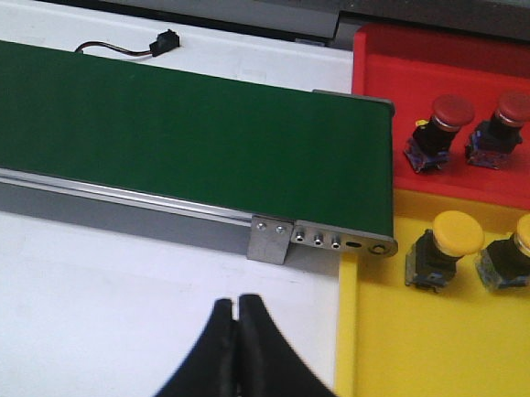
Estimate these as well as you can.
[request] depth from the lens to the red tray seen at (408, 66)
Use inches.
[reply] About 22.4 in.
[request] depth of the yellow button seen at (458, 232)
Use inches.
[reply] About 13.5 in.
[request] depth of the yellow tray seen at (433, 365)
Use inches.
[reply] About 14.1 in.
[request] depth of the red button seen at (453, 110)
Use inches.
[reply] About 16.4 in.
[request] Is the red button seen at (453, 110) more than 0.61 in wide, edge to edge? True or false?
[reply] True.
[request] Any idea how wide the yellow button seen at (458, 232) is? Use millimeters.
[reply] About 36 mm.
